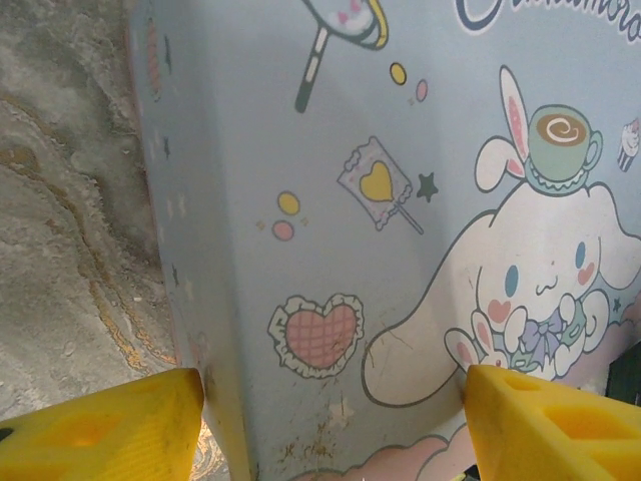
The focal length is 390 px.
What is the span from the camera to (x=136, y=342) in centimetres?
12.2

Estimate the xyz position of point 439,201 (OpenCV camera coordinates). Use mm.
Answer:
(24, -8, 83)

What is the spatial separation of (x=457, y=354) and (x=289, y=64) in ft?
0.238

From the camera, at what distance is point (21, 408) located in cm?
10.8

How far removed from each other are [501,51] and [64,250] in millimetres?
122

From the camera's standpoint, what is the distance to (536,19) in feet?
0.298

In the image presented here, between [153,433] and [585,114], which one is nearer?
[153,433]

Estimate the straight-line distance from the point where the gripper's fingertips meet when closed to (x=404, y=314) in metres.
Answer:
0.027

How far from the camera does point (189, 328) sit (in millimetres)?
95

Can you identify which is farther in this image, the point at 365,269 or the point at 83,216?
the point at 83,216

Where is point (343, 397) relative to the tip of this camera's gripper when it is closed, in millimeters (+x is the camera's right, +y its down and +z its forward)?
(2, -4, -16)

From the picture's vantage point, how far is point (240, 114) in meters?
0.060

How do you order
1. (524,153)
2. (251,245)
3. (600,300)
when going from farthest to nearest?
(600,300), (524,153), (251,245)

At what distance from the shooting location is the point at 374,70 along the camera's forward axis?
7.0cm

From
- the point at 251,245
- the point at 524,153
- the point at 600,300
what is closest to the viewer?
the point at 251,245

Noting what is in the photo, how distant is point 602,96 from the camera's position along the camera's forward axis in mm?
110

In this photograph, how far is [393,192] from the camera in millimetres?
76

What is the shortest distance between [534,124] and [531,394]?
0.210 feet

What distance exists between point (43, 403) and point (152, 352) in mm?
31

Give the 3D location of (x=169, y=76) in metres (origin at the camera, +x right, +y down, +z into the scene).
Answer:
(-0.029, -0.031, 0.074)

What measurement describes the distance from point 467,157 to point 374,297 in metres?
0.037

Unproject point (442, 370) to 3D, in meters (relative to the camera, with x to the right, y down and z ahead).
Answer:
(0.027, 0.030, 0.090)

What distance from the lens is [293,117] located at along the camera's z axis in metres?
0.064

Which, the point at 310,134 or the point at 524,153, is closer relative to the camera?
the point at 310,134

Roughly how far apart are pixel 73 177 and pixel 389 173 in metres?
0.087

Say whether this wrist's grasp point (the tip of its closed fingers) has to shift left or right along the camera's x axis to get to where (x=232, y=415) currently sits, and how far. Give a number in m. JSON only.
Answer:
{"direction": "left", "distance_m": 0.019}

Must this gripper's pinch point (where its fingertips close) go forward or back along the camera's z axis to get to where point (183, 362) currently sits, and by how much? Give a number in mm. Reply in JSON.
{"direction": "forward", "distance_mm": 21}
